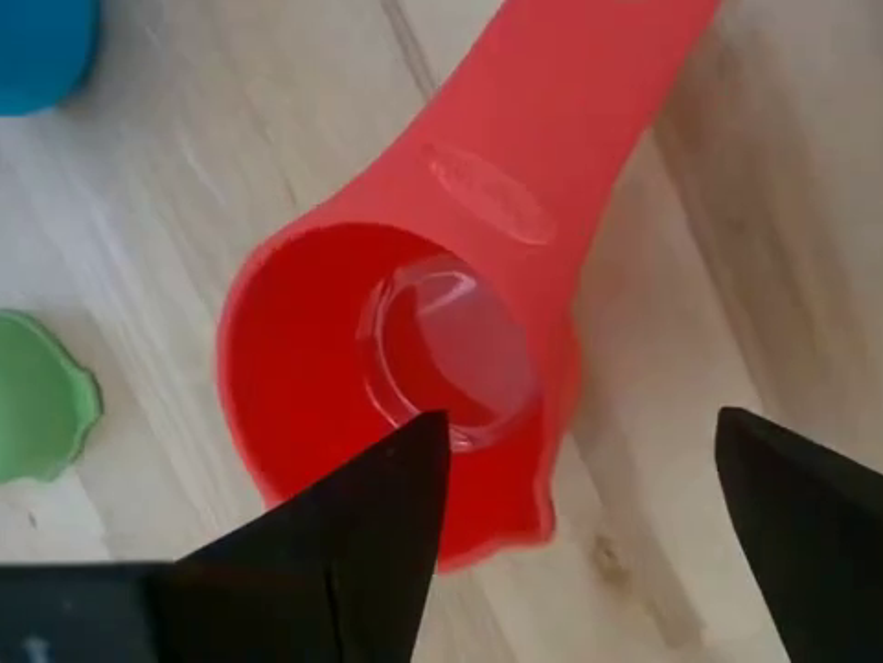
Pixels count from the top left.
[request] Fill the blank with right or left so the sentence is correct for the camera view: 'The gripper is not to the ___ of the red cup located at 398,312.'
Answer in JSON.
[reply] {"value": "left"}
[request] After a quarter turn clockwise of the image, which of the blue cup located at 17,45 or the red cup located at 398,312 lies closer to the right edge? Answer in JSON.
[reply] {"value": "the blue cup"}
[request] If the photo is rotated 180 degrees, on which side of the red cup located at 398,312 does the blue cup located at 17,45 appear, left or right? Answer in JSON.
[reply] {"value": "right"}
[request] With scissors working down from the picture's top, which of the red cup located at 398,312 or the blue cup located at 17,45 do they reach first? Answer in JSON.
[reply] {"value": "the blue cup"}
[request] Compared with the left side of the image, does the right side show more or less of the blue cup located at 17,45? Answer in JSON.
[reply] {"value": "less"}
